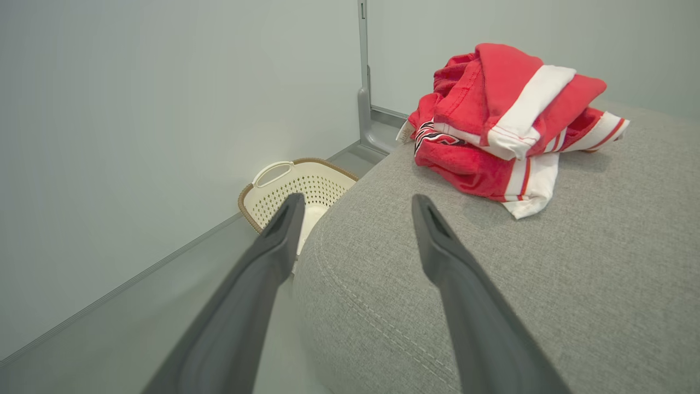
**Question:** Give me the depth of pixel (511, 268).
A) 55 mm B) 103 mm C) 191 mm
**Answer:** C

**Question:** Find the distance between pixel (549, 271) and the camera.
A) 588 mm B) 185 mm C) 330 mm D) 104 mm
**Answer:** B

**Question:** Between pixel (205, 25) and pixel (171, 36), how far is it?
A) 32 mm B) 58 mm C) 104 mm D) 18 mm
**Answer:** B

**Question:** Find the depth of pixel (171, 36).
A) 735 mm B) 413 mm
**Answer:** B

